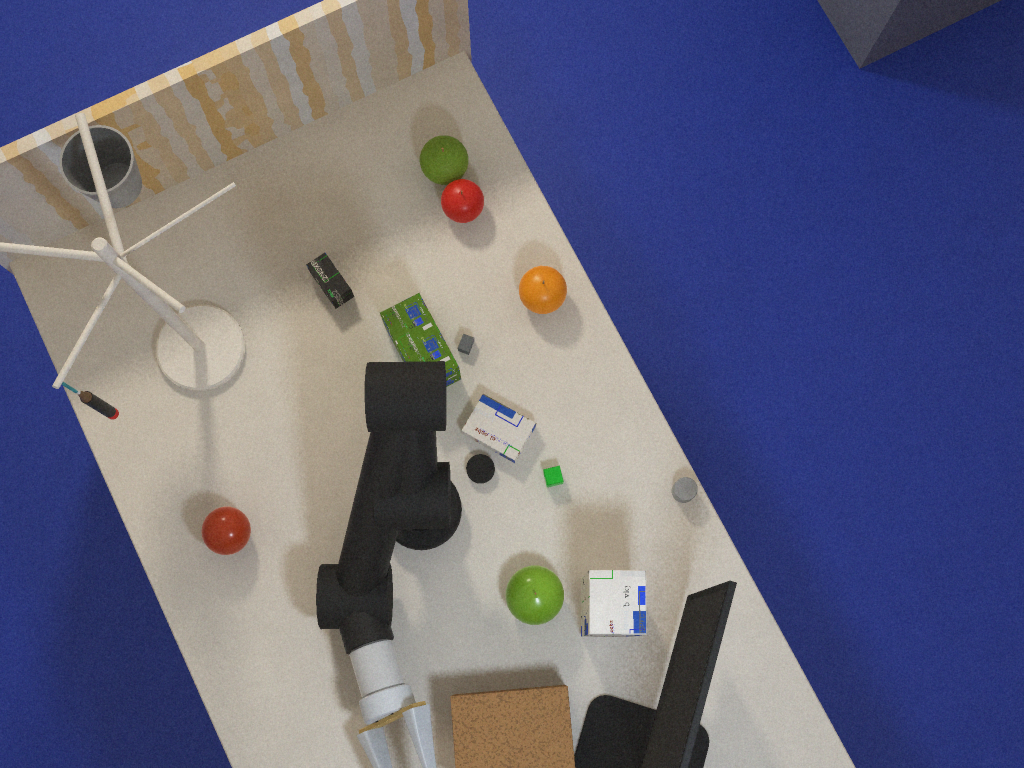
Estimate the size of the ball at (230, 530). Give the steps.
Actual size ~ 6.4 cm
Opposite edges: (202, 530), (250, 530)
Size in pixels = 250 - 202 = 48 px
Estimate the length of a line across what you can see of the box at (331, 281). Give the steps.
Actual size ~ 7.6 cm
Opposite edges: (315, 259), (345, 302)
Size in pixels = sqrt((345 - 315)**2 + (302 - 259)**2) = 52 px
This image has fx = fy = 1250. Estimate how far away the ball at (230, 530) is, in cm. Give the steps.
Depth = focal length * actual size / size in pixels = 1250 * 6.4 / 48 = 166.7 cm
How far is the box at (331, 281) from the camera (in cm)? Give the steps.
Depth = focal length * actual size / size in pixels = 1250 * 7.6 / 52 = 182.7 cm
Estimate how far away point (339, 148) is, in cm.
188.0
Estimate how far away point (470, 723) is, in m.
1.61
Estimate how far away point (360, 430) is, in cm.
178.8
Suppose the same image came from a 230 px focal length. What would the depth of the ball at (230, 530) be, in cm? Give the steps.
Depth = focal length * actual size / size in pixels = 230 * 6.4 / 48 = 30.7 cm
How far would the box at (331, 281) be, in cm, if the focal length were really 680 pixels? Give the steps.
Depth = focal length * actual size / size in pixels = 680 * 7.6 / 52 = 99.4 cm
